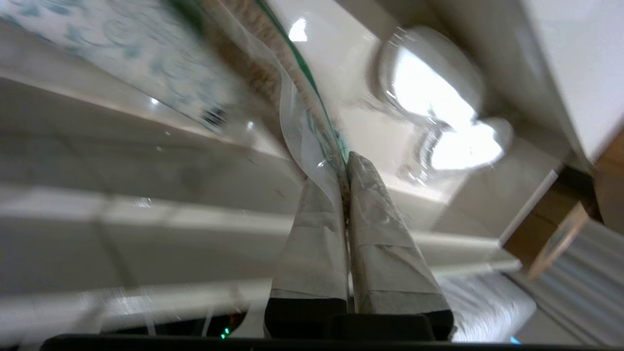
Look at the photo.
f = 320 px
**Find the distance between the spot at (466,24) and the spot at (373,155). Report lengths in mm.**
237 millimetres

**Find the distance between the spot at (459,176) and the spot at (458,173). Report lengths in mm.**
12 millimetres

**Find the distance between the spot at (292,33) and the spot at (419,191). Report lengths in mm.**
487 millimetres

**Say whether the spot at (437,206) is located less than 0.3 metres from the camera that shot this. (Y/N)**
N

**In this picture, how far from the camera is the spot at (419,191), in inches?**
28.5 inches

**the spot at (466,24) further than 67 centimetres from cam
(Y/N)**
N

